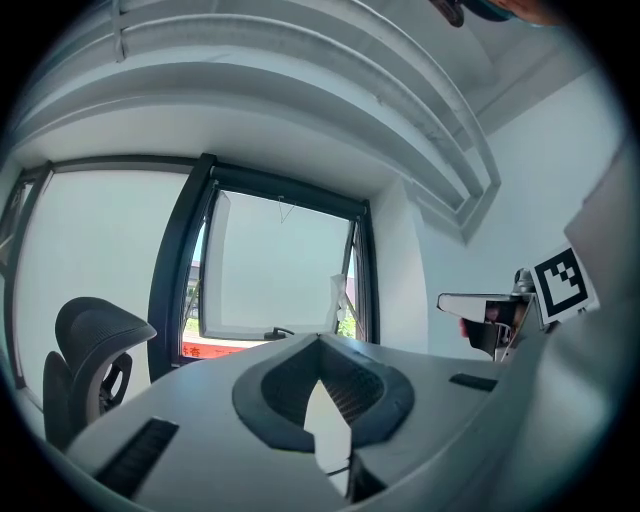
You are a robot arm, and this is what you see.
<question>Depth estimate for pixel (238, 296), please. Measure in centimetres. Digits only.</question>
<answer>72.6</answer>
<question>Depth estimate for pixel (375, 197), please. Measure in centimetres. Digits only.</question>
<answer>84.7</answer>
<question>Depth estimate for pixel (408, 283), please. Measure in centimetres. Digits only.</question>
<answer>58.2</answer>
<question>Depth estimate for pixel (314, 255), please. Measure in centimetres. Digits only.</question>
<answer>88.3</answer>
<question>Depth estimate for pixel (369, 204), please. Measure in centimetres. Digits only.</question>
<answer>88.8</answer>
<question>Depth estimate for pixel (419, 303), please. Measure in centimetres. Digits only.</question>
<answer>51.8</answer>
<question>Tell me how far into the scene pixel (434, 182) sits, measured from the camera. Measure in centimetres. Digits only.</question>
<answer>90.6</answer>
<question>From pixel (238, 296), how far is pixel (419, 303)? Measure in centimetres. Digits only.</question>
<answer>84.8</answer>
